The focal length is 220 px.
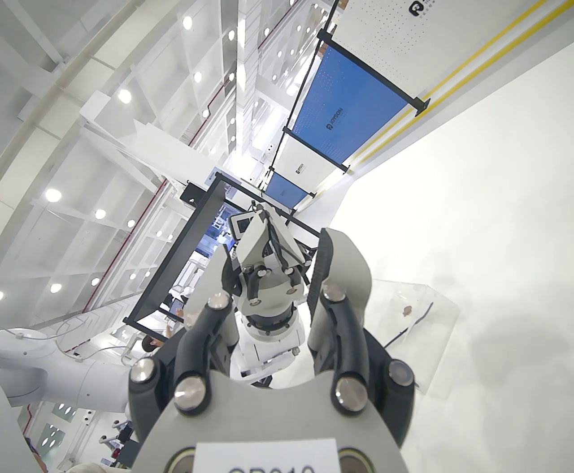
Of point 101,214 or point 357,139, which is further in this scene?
point 101,214

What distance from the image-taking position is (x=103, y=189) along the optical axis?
3204 mm

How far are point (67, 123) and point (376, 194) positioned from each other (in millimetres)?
2858

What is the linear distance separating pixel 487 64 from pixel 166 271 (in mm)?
1853

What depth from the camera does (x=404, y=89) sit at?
4.570 ft

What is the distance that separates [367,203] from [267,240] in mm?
418

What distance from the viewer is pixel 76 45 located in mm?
2062

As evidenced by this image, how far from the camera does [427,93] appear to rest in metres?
1.351

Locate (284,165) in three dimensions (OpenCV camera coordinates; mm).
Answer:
(2, -689, 2440)

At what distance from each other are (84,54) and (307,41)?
14.391 ft

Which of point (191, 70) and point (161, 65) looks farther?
point (191, 70)

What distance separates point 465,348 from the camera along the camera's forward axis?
179mm

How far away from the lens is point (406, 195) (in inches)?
15.11

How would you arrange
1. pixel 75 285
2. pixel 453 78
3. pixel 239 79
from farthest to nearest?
pixel 239 79
pixel 75 285
pixel 453 78

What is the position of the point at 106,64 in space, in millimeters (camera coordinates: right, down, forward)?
(-1826, -1668, 2075)

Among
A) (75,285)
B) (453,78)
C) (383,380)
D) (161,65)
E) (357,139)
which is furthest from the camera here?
(75,285)

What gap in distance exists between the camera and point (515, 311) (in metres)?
0.158

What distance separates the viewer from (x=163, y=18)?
2.258m

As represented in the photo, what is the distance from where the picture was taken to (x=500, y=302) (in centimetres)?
17.2

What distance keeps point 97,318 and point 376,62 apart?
516.2cm

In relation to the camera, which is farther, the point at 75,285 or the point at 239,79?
the point at 239,79

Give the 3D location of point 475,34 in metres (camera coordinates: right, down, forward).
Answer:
(0.993, -1.000, 1.009)

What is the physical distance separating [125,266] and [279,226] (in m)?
4.927
